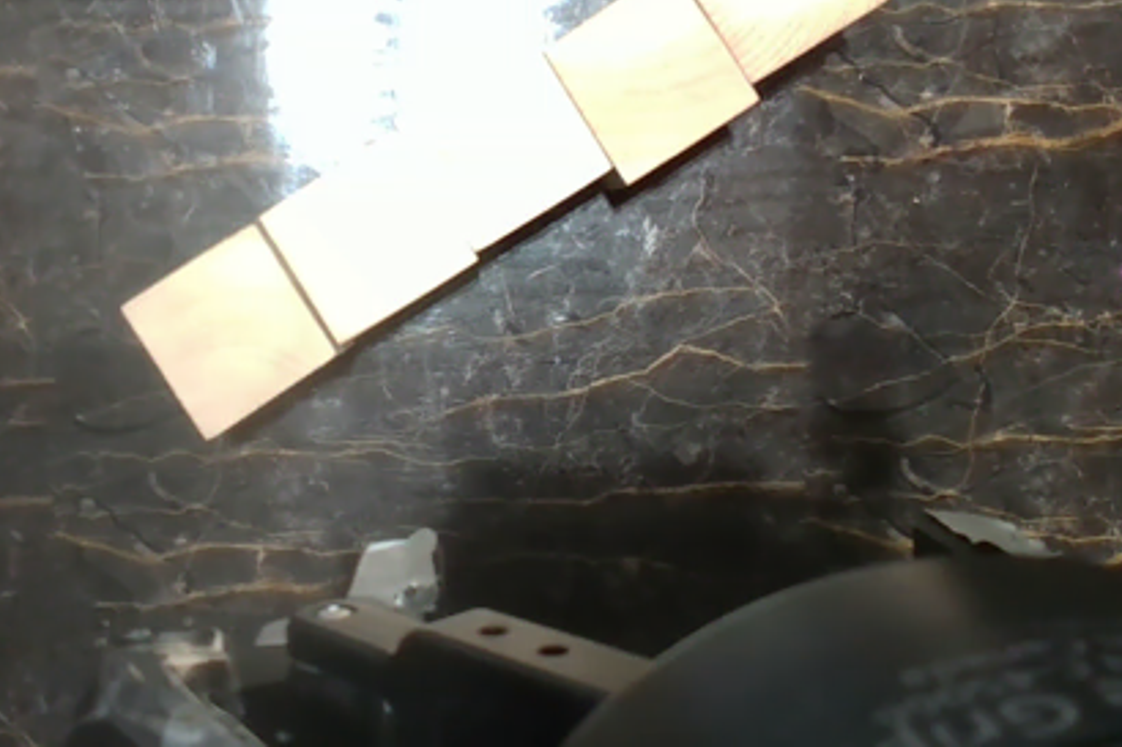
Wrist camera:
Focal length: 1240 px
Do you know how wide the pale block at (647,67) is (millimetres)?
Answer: 47 mm
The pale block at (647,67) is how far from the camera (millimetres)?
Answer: 373 mm
